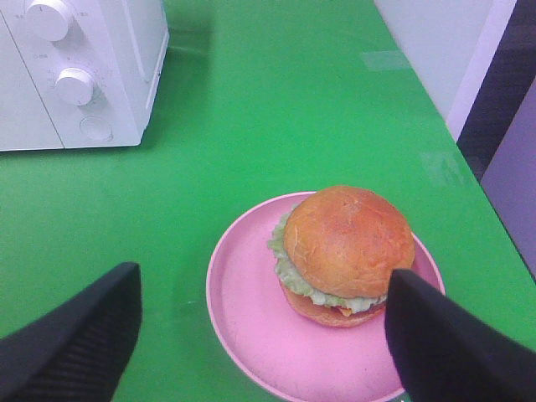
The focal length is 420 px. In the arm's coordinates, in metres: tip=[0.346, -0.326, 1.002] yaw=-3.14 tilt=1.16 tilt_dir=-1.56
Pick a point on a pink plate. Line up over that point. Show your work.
Pink plate: pixel (251, 335)
Going straight down, the gripper lands: below the image
Error right in the image ≈ -0.013 m
Error up in the image ≈ 0.103 m
Image right, in the arm's axes = (cos(yaw), sin(yaw)) = (cos(-3.14), sin(-3.14)) = (-1.000, -0.002)
Image up, in the arm's axes = (-sin(yaw), cos(yaw)) = (0.002, -1.000)
Move = error right * image right + error up * image up = -0.013 * (-1.000, -0.002) + 0.103 * (0.002, -1.000) = (0.013, -0.103) m
Target = tip + move = (0.346, -0.326) + (0.013, -0.103) = (0.359, -0.429) m
Length of the move = sqrt(0.013^2 + (-0.103)^2) = 0.104 m
Lined up to begin with (within 0.02 m)? 0.104 >= 0.02, so no
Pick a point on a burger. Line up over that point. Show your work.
Burger: pixel (345, 255)
Going straight down, the gripper lands: below the image
Error right in the image ≈ 0.059 m
Error up in the image ≈ 0.121 m
Image right, in the arm's axes = (cos(yaw), sin(yaw)) = (cos(-3.14), sin(-3.14)) = (-1.000, -0.002)
Image up, in the arm's axes = (-sin(yaw), cos(yaw)) = (0.002, -1.000)
Move = error right * image right + error up * image up = 0.059 * (-1.000, -0.002) + 0.121 * (0.002, -1.000) = (-0.059, -0.121) m
Target = tip + move = (0.346, -0.326) + (-0.059, -0.121) = (0.287, -0.447) m
Length of the move = sqrt((-0.059)^2 + (-0.121)^2) = 0.135 m
Lined up to begin with (within 0.02 m)? 0.135 >= 0.02, so no
